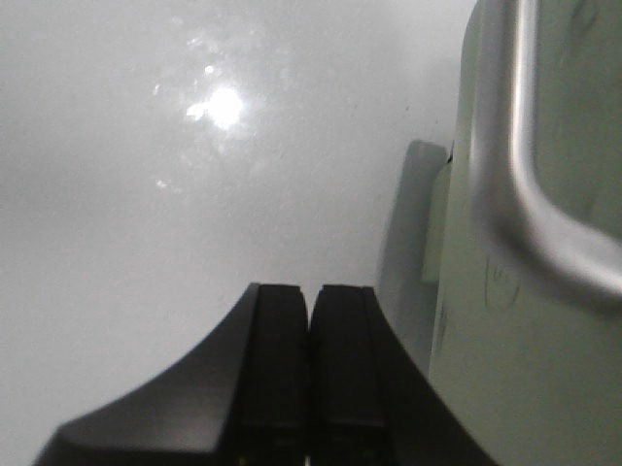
I need to know if the spot at pixel (168, 78) is closer than 20 cm to the camera. Yes or no?
Answer: no
The spot at pixel (79, 336) closer than the spot at pixel (268, 187)? Yes or no?
Answer: yes
From this vantage point, how far off is the spot at pixel (223, 349)? (in centimeters) Use a full sentence.
Answer: The distance between the lens and the spot at pixel (223, 349) is 8.6 cm.
Tell me the distance from the viewpoint to the spot at pixel (371, 276). (in centimeters) Use a full sentence.
Answer: From the lens, the spot at pixel (371, 276) is about 34.7 cm away.
I'd like the distance from the camera to the spot at pixel (238, 107). (in centimeters) Use a full sentence.
Answer: Measured from the camera, the spot at pixel (238, 107) is 35.6 cm away.
The spot at pixel (371, 276) is how far from the spot at pixel (238, 107)? (in centimeters) Use a full sentence.
Answer: The 3D distance between the spot at pixel (238, 107) and the spot at pixel (371, 276) comes to 15.9 cm.
need distance the spot at pixel (175, 104) to the spot at pixel (268, 187)
(in centimeters) Use a full sentence.
Answer: The vector from the spot at pixel (175, 104) to the spot at pixel (268, 187) has a length of 9.0 cm.
